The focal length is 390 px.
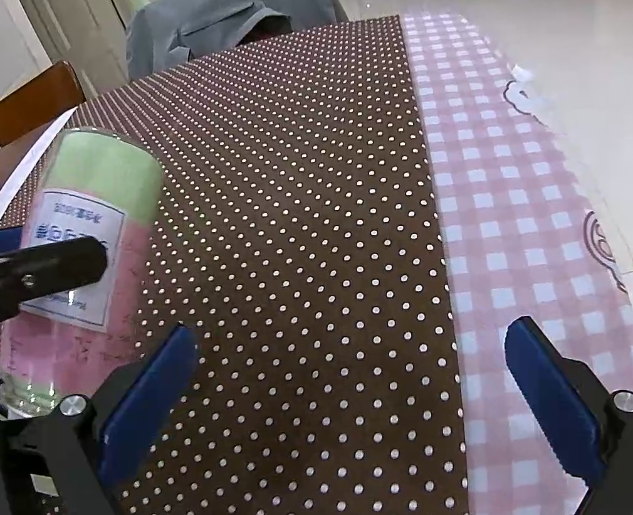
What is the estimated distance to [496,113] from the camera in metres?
0.259

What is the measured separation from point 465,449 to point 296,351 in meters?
0.095

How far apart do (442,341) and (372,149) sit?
0.151 metres

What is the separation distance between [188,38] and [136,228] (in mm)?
670

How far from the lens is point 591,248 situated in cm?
17.5

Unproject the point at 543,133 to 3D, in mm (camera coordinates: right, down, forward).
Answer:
(162, -87, 234)

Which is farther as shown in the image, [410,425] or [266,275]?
[266,275]

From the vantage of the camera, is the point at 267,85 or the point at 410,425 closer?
the point at 410,425

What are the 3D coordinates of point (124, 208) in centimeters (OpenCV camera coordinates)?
(-8.4, -1.9, 15.3)

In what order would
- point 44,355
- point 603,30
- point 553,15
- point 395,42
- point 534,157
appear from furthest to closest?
point 553,15
point 603,30
point 395,42
point 534,157
point 44,355

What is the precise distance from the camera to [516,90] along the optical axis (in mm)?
269

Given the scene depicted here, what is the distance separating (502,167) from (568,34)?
7.034ft

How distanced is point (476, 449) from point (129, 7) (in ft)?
7.704

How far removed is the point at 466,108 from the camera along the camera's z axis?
10.68 inches

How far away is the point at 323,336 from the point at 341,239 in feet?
0.203

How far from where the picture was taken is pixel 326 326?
0.650ft

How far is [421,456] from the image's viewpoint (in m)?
0.146

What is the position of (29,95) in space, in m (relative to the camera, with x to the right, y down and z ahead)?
(-0.738, -0.375, 0.712)

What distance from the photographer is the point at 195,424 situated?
18.5cm

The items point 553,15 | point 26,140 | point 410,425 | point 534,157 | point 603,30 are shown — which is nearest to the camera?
point 410,425

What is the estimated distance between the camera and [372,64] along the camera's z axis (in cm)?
34.1

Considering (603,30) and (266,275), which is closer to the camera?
(266,275)

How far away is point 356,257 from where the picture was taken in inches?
8.57
